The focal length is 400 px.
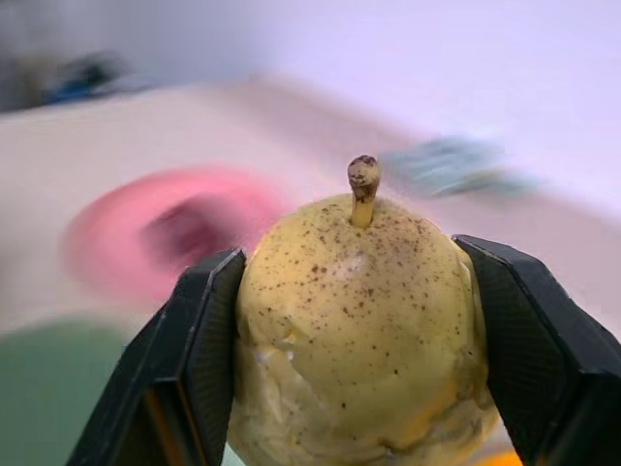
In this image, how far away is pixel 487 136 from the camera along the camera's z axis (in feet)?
1.729

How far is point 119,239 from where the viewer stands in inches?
14.20

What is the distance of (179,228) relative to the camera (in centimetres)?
32.9

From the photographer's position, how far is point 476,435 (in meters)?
0.076

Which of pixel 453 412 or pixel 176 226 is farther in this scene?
pixel 176 226

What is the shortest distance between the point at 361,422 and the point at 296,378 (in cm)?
1.3

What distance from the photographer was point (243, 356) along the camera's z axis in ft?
0.254

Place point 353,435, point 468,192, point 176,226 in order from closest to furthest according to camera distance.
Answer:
point 353,435 → point 176,226 → point 468,192

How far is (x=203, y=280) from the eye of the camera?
0.076 meters

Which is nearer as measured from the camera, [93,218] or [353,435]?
[353,435]

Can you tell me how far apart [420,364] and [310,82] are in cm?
77.1

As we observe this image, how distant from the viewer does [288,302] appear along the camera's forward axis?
0.072 meters

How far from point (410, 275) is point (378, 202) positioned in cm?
1.8

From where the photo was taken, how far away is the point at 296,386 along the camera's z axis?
6.9cm

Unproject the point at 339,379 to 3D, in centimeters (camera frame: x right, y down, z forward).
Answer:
(0.5, 2.4, 6.6)

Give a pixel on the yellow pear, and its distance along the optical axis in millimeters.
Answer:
[358, 344], 66 millimeters

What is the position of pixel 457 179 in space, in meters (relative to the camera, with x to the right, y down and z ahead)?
(0.178, -0.065, 0.478)
